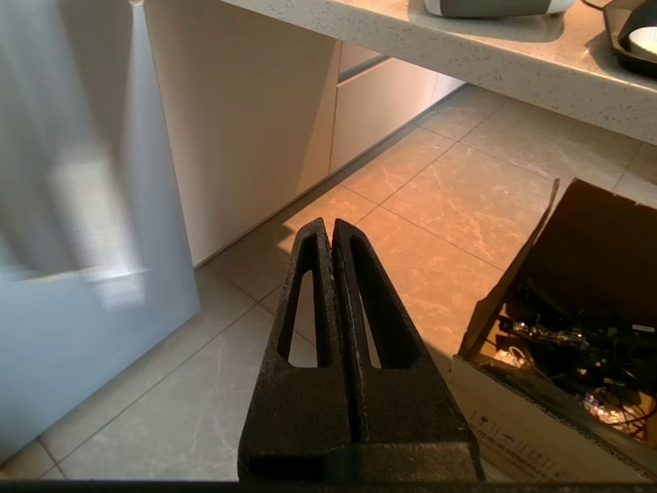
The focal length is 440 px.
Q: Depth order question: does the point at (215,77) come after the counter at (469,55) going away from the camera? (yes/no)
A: Yes.
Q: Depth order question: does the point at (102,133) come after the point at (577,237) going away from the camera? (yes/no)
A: No.
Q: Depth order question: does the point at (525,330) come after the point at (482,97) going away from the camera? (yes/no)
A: No.
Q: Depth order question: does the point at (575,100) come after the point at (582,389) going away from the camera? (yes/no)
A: No.
